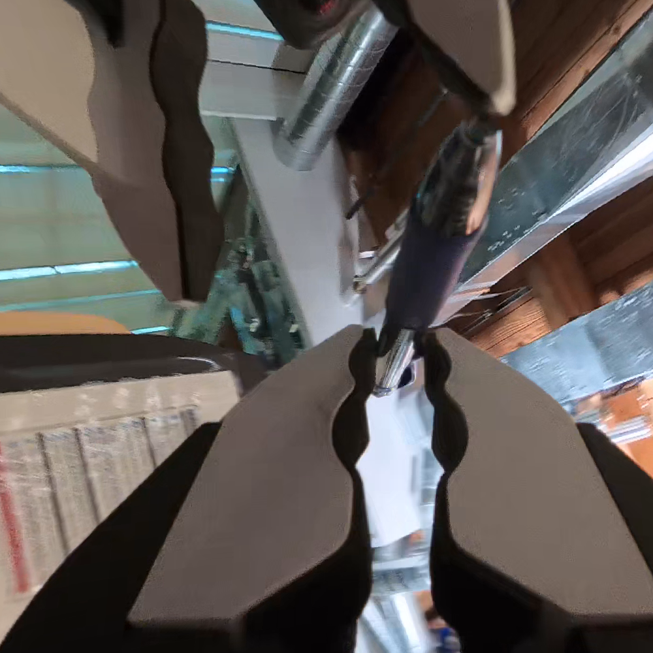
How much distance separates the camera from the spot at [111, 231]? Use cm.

531.3 centimetres or so.

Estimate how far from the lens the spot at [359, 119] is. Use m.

Estimated at 4.065 metres.

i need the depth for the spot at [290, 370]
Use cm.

Around 11.1 centimetres.

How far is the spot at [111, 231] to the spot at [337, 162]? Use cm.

About 245.5 centimetres.

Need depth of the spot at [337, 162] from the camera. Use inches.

It's roughly 156.5 inches from the lens.

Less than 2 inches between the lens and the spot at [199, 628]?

nope

